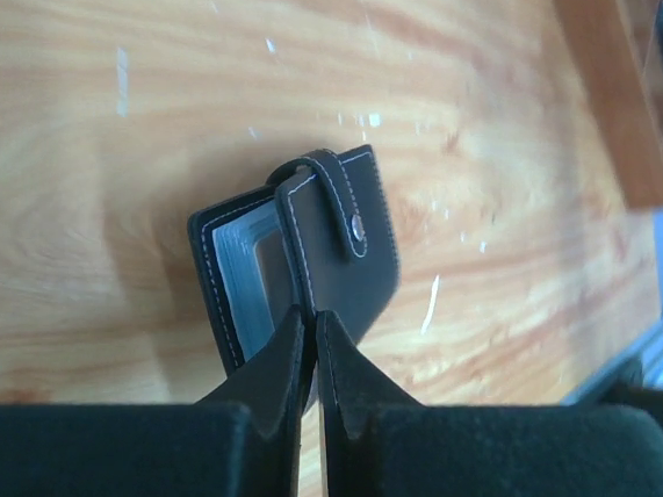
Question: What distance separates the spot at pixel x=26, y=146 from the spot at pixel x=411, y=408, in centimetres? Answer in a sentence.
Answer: The segment joining the spot at pixel x=26, y=146 and the spot at pixel x=411, y=408 has a length of 14.8 centimetres.

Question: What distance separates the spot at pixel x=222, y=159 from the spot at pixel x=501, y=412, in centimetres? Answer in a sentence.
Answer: The segment joining the spot at pixel x=222, y=159 and the spot at pixel x=501, y=412 has a length of 17.1 centimetres.

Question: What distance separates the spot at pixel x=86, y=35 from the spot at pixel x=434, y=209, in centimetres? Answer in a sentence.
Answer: The segment joining the spot at pixel x=86, y=35 and the spot at pixel x=434, y=209 has a length of 20.1 centimetres.

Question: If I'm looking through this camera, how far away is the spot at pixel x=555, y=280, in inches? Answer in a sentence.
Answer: Seen from the camera, the spot at pixel x=555, y=280 lies at a depth of 16.7 inches.

